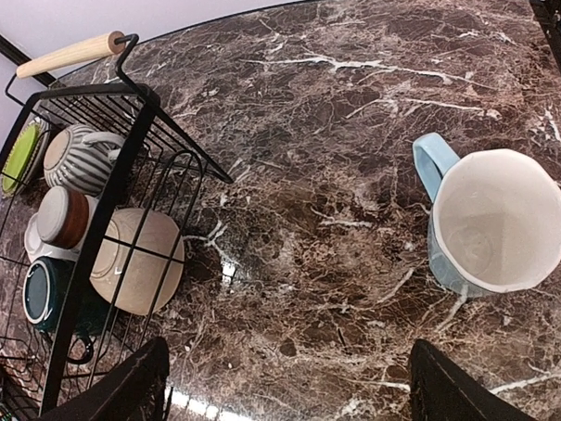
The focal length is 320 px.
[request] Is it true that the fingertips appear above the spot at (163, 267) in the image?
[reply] no
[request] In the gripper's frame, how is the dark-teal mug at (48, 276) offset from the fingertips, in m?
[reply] left 0.241 m; down 0.091 m; forward 0.129 m
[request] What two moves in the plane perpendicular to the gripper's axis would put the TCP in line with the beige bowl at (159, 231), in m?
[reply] left 0.121 m; down 0.060 m
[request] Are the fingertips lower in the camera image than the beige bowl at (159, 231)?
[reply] yes
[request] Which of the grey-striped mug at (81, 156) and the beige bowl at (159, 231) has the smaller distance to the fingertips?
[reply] the beige bowl
